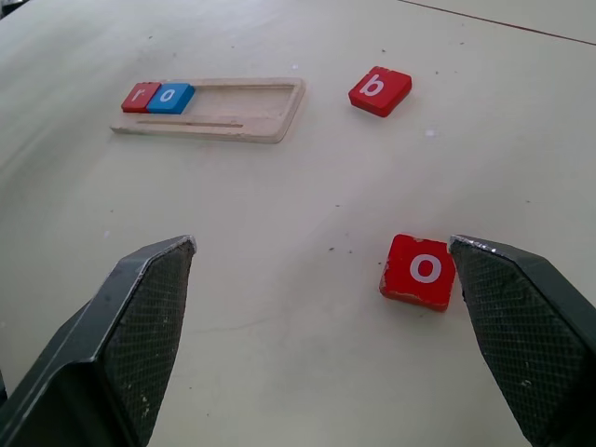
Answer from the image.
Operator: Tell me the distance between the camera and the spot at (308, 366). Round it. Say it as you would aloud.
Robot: Sixteen centimetres.
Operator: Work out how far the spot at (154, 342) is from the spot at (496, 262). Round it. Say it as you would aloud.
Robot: Seven centimetres.
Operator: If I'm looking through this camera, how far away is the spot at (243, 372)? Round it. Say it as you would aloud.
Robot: Sixteen centimetres.
